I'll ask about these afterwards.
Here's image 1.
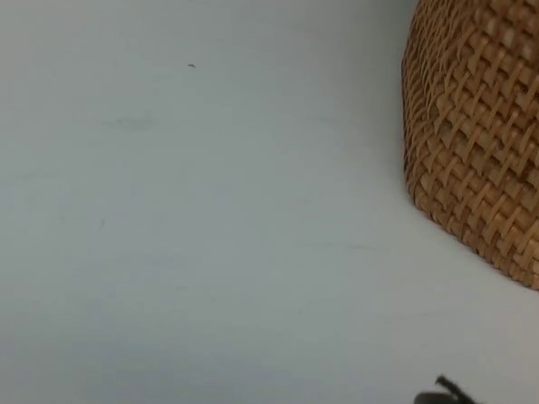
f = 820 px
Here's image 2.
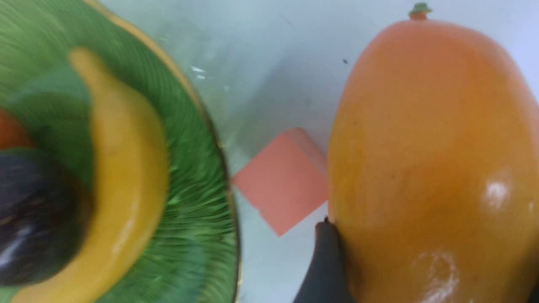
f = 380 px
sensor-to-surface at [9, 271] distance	6.3 in
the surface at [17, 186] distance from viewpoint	6.6 in
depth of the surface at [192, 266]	8.8 in
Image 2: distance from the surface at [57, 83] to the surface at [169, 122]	3.0 in
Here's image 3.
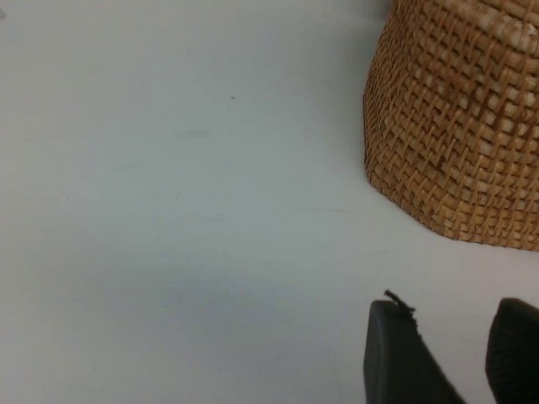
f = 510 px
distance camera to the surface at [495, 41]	8.4 in
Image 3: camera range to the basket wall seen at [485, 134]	9.2 in
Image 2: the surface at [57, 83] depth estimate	8.7 in
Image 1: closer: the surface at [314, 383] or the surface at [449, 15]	the surface at [314, 383]
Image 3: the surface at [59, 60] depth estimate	14.2 in
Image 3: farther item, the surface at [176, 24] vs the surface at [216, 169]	the surface at [176, 24]
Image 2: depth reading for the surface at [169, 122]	8.0 in
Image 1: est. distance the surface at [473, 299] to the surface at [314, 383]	2.7 in
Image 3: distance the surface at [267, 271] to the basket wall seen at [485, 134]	4.6 in
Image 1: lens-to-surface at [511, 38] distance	9.8 in
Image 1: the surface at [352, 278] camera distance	10.8 in
